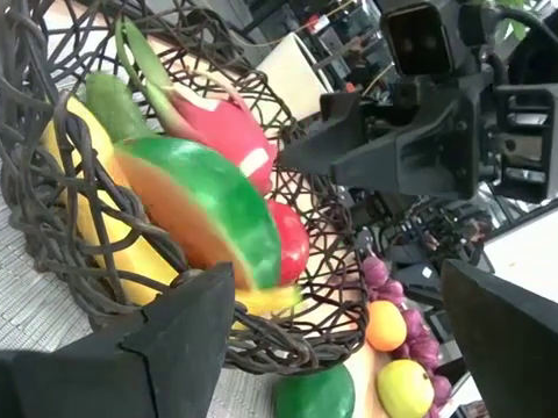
Question: If the banana at (112, 229) is towed to the right on screen, is it being pulled toward the watermelon slice at (207, 215)? Answer in JSON.
Answer: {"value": "yes"}

Question: In a swap of the banana at (112, 229) and the watermelon slice at (207, 215), is the watermelon slice at (207, 215)'s trip across the image toward the left or right? Answer in JSON.
Answer: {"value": "left"}

Question: Under the rule 'ignore the watermelon slice at (207, 215) unless it is the farther of it and the dragon fruit at (219, 116) from the lens', is the watermelon slice at (207, 215) ignored? Answer in JSON.
Answer: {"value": "yes"}

Question: If the camera focused exactly on the banana at (112, 229), would the dragon fruit at (219, 116) be blurred because it lies behind the focus or in front of the focus? Answer in JSON.
Answer: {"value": "behind the focus"}

